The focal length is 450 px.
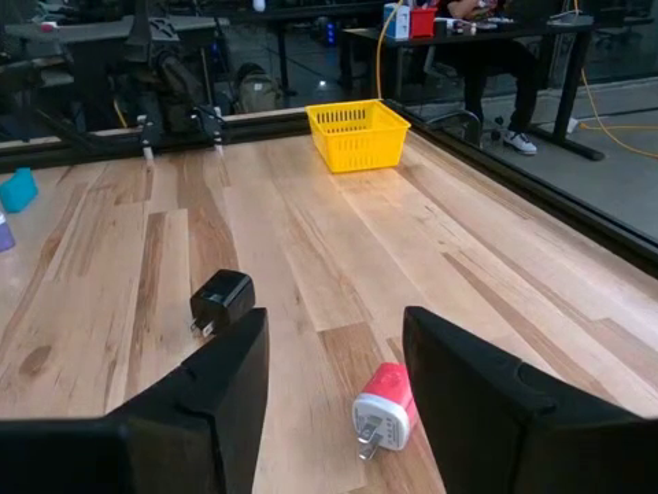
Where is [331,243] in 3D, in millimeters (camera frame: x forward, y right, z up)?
(440, 1, 3)

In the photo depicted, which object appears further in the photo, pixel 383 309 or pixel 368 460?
pixel 383 309

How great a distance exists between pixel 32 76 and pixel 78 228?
17.8cm

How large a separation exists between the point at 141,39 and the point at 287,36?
3.610 metres

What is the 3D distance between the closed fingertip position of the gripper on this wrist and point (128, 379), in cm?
23.4

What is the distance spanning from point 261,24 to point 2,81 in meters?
3.783

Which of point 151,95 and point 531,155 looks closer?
point 151,95

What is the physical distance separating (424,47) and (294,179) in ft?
9.264

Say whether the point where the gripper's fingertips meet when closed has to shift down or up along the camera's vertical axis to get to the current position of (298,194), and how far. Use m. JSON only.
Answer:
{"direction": "up", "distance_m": 0.085}

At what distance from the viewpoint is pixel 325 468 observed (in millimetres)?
230

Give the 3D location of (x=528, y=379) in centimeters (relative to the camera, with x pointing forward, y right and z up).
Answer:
(7.1, 3.1, -2.1)

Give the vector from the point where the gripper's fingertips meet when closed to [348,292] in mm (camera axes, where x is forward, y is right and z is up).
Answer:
(255, 12, -19)

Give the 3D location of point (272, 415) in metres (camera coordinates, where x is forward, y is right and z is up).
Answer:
(0.261, -0.034, -0.100)

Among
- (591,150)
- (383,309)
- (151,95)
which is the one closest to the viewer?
(383,309)

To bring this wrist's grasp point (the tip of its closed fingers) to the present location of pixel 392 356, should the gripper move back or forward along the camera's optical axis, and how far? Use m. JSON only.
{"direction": "forward", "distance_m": 0.191}

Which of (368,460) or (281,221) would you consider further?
(281,221)

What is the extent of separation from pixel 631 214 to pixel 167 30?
2864mm

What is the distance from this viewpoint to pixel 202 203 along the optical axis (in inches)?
21.15

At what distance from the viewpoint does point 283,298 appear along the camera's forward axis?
362 millimetres

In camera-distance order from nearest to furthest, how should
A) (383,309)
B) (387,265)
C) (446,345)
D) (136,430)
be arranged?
(136,430) < (446,345) < (383,309) < (387,265)

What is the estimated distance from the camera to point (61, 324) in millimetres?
338

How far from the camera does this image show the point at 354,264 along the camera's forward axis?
40.5 centimetres

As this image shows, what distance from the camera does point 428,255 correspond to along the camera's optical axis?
413 millimetres

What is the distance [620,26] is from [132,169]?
431.0 cm

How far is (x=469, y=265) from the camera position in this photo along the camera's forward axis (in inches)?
15.61

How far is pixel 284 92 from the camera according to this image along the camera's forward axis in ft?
13.201

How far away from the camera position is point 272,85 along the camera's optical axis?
361.4 centimetres
